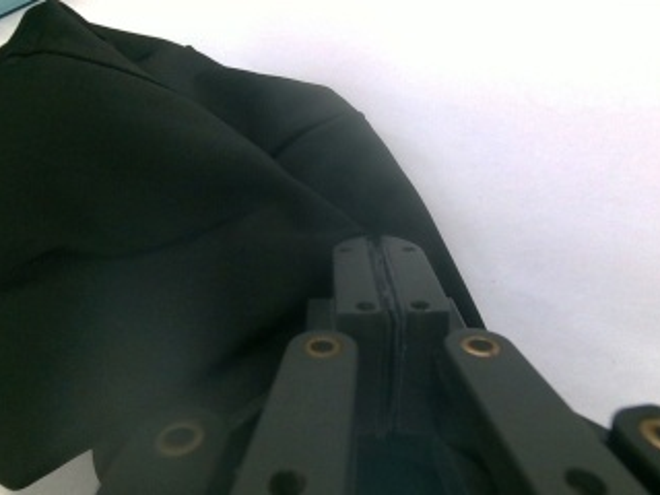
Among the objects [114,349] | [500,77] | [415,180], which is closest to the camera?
[114,349]

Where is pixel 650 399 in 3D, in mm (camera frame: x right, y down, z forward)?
(89, 42, 123)

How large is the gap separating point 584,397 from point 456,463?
8.0 cm

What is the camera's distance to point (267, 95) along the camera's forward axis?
0.17 metres

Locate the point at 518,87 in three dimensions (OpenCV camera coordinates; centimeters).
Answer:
(9.3, -7.8, 21.8)

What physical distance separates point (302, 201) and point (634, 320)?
0.11 meters

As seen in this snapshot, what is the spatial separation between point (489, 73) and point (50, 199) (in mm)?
206

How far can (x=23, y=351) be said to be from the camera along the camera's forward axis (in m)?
0.12

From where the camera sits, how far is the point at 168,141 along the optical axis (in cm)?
14.3

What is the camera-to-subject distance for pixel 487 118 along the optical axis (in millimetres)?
206

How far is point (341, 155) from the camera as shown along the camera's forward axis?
162 millimetres

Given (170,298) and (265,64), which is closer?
(170,298)

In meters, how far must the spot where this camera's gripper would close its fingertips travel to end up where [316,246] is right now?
0.02

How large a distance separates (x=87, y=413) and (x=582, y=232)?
16.5cm

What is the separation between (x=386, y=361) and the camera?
82 millimetres

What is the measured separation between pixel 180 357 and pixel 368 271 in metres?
0.06

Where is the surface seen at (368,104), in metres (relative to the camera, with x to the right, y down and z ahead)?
(0.019, -0.072, 0.224)

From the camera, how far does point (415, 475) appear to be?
9.0 cm

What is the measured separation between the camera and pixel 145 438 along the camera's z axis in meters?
0.06

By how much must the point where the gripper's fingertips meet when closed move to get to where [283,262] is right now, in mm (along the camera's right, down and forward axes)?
(-23, -2, 15)

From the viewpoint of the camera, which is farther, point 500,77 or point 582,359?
point 500,77

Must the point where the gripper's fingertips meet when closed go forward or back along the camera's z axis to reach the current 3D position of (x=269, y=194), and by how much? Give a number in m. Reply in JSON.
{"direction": "forward", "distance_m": 0.029}

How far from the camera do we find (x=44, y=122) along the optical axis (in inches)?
6.12

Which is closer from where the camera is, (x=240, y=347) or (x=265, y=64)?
(x=240, y=347)

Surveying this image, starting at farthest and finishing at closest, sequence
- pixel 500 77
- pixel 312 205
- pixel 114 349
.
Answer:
pixel 500 77
pixel 312 205
pixel 114 349

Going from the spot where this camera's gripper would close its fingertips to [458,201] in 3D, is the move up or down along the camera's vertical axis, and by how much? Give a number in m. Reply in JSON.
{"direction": "up", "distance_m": 0.025}

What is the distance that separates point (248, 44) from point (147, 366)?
0.747ft
